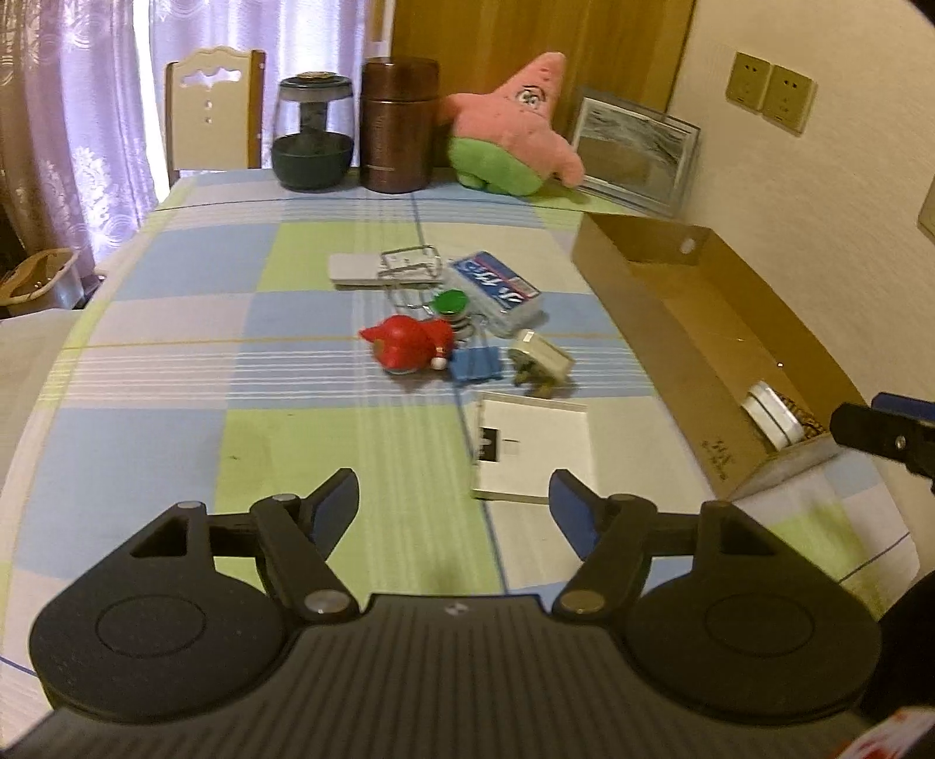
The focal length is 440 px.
Operator: Identify the red toy and give its position relative to the camera as x, y, z in cm, using the axes x right, y down, z forward.
Robot: [-3.5, -2.0, 31.7]
Operator: Camera-frame coordinates of the Patrick plush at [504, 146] (x right, y down, z forward), in cm?
Robot: [6.6, -30.4, 53.2]
